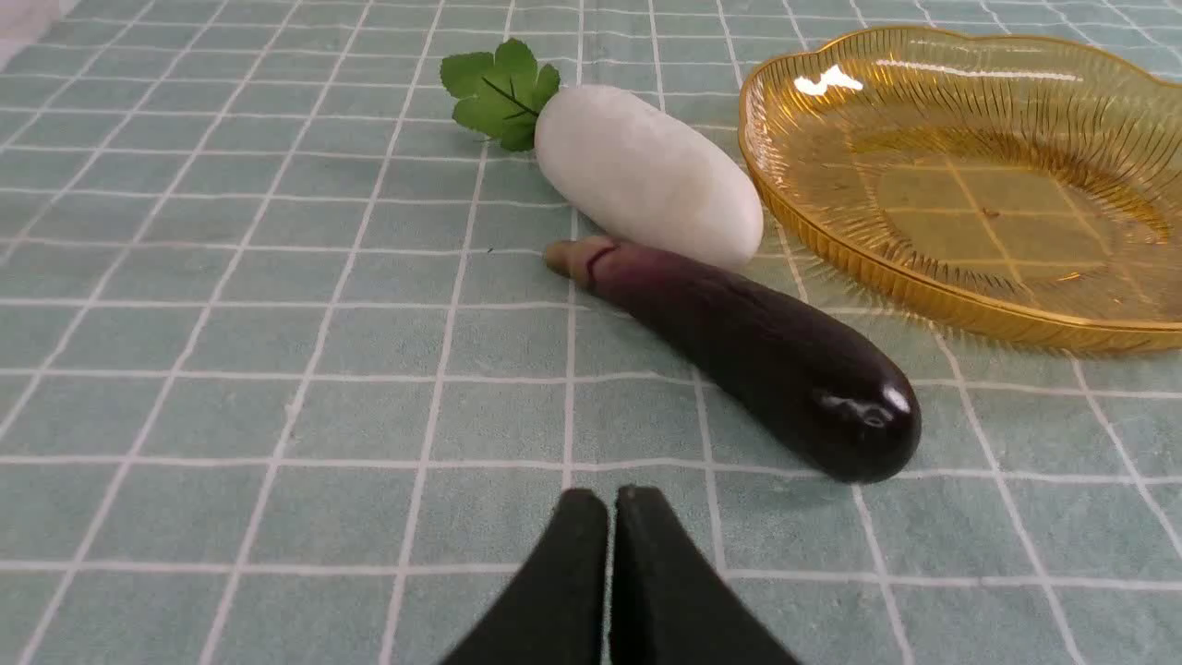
Suppose a detector swapped the horizontal pixel positions of the glossy purple-black eggplant and the radish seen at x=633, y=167, with x growing rightward. Would the x-value it gives the radish be too large or too small?
too large
So that the arms' paths don't cross, which object should the left-hand arm in the image handle, the radish or the glossy purple-black eggplant?
the radish
Scanning sideways across the image, starting from which edge, left or right, would the amber plate seen at x=962, y=158 turn up sooner?
right
